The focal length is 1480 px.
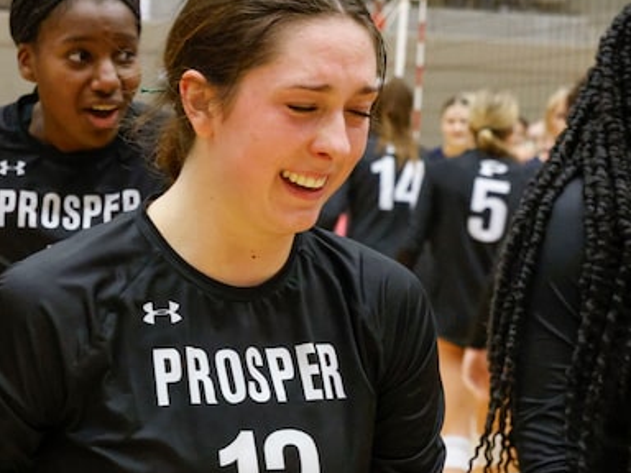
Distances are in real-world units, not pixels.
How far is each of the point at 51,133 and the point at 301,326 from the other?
63.1 inches

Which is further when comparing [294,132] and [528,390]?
[528,390]

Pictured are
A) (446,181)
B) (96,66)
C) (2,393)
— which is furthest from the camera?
(446,181)

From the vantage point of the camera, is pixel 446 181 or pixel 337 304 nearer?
pixel 337 304

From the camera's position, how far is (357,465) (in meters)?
2.06

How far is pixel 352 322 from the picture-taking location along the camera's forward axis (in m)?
2.11

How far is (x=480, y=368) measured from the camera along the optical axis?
12.2 ft

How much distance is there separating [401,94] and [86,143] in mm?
4167

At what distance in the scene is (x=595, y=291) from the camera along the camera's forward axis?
8.52ft

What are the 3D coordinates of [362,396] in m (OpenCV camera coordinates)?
(0.06, 0.22, 2.07)

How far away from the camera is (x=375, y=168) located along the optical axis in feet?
25.3

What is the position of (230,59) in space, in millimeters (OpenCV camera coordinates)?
(-117, -245, 2047)

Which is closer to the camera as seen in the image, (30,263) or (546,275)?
(30,263)

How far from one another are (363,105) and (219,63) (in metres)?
0.21

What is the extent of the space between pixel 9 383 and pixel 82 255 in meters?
0.21

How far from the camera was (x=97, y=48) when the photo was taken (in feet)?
11.1

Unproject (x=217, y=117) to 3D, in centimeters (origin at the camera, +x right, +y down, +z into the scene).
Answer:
(-14, -17, 206)

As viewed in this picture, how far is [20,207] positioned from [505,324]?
1321 millimetres

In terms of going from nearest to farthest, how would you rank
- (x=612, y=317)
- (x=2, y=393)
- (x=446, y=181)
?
(x=2, y=393)
(x=612, y=317)
(x=446, y=181)

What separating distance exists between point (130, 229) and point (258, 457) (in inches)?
14.5

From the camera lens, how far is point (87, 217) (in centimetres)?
346

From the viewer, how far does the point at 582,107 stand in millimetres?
2864

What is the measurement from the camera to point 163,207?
2.11m
